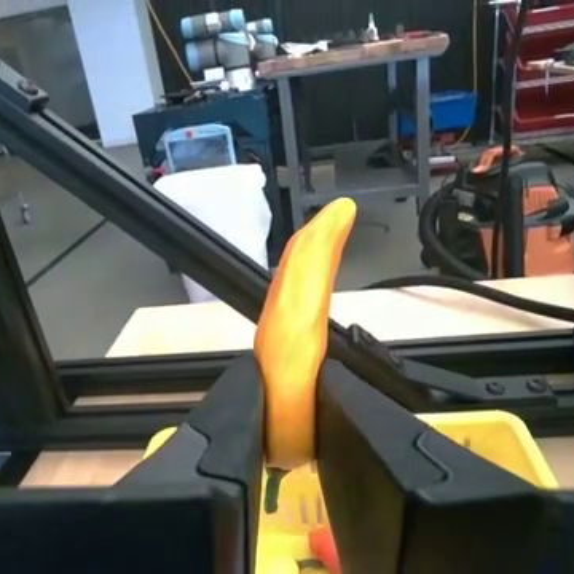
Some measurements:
Determine whether the curved yellow-orange toy pepper at pixel (298, 326) is within 2.9 centimeters of the end-effector fingertips. Return JSON. Answer: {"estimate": true}
